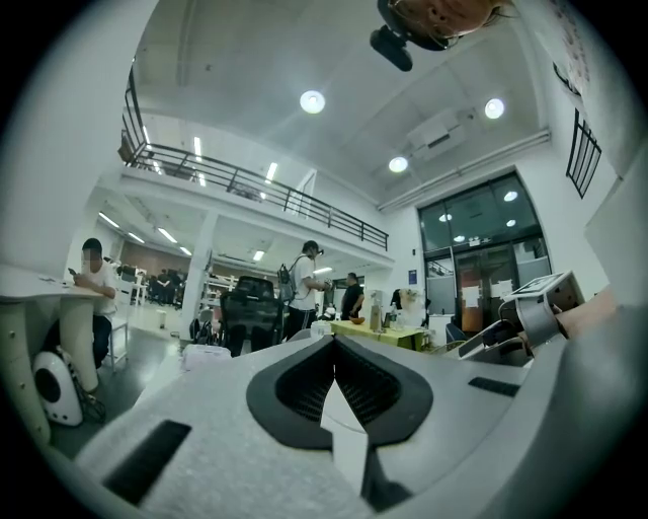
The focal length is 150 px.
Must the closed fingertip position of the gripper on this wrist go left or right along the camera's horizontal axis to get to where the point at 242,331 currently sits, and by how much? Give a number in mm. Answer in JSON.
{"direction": "left", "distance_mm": 754}

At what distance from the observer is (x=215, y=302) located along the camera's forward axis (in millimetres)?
2458

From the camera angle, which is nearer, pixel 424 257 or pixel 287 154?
pixel 287 154

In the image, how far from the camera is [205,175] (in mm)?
2752

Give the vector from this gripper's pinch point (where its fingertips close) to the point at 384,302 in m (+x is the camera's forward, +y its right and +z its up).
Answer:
(5.313, 2.052, -1.548)

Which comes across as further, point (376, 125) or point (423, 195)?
point (423, 195)

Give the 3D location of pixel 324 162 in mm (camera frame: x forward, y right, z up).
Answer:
(4623, -148, 3246)

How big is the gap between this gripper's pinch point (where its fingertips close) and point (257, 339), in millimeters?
1396

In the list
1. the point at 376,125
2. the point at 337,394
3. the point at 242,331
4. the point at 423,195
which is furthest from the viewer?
the point at 423,195

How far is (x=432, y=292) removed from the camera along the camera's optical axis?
4313mm

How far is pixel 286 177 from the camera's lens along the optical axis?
18.454ft

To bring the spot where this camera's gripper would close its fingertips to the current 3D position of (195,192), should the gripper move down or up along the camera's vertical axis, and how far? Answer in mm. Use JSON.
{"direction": "up", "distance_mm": 1374}

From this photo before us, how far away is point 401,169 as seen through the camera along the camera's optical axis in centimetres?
409.9

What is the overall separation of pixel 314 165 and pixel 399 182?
3.432m

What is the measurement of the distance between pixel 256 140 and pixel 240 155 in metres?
1.473

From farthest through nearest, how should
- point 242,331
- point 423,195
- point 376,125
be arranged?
point 423,195 > point 376,125 > point 242,331

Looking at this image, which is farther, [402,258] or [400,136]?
[402,258]

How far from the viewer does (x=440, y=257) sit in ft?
14.219

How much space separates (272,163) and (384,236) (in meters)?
5.106

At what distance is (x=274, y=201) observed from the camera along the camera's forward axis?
3.679 metres

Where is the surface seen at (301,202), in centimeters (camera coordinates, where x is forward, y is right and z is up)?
(414.9, -78.4, 163.0)

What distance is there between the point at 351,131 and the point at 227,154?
4422mm

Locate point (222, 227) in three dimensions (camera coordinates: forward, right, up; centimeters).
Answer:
(319.0, -254.5, 76.8)

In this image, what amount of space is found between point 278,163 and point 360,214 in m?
3.575

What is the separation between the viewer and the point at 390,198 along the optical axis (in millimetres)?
5865

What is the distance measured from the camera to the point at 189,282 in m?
2.132

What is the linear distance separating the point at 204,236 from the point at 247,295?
2223 mm
